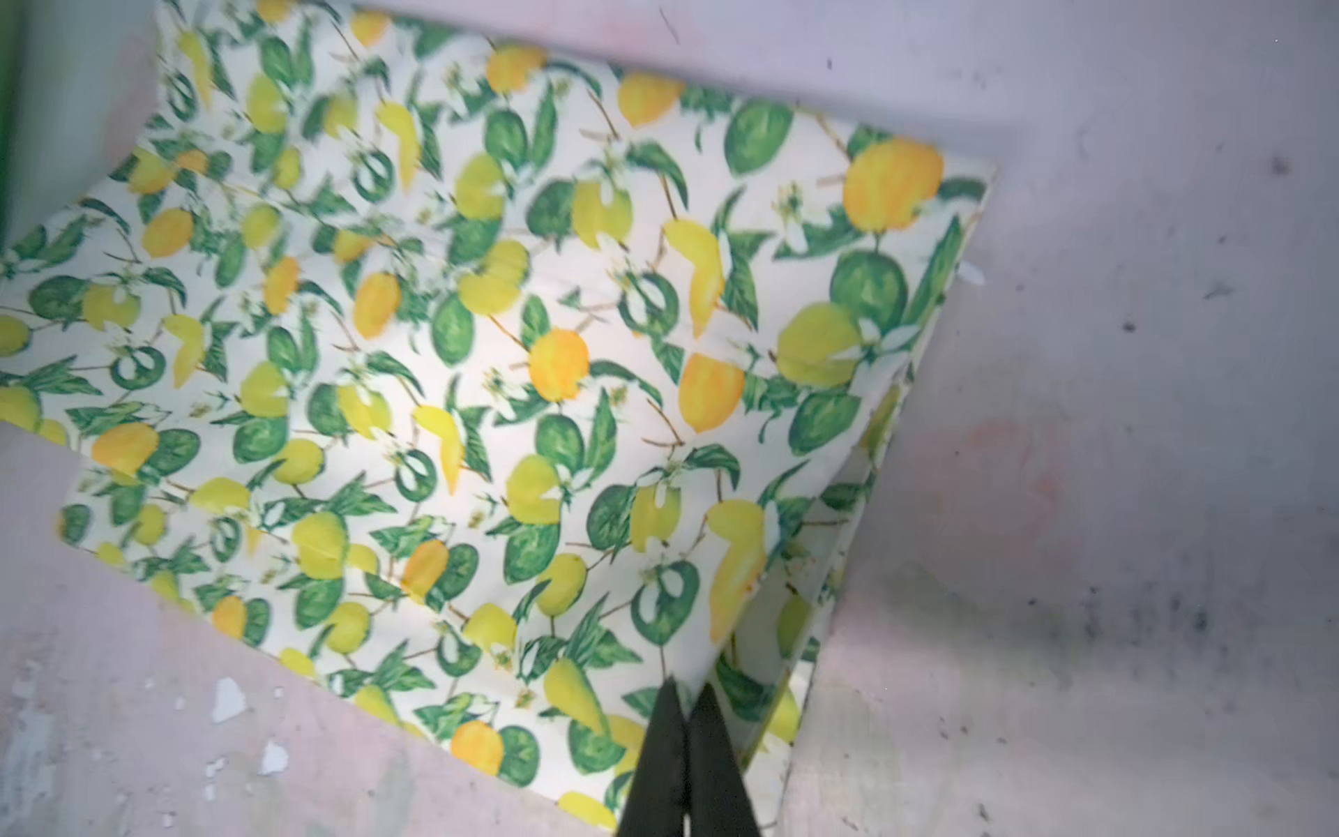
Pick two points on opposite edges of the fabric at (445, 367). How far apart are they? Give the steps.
Actual size ≈ 23.0 cm
Edge pixels: (336, 691), (551, 54)
Apparent size = √((551 - 336)² + (691 - 54)²) = 672 px
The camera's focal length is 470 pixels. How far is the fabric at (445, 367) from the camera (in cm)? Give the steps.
Distance = focal length × actual size / apparent size = 470 × 23.0 / 672 = 16.1 cm
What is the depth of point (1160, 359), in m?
0.123
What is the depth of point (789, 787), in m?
0.139
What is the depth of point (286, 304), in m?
0.185
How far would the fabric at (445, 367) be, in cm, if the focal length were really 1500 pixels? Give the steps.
Distance = focal length × actual size / apparent size = 1500 × 23.0 / 672 = 51.3 cm
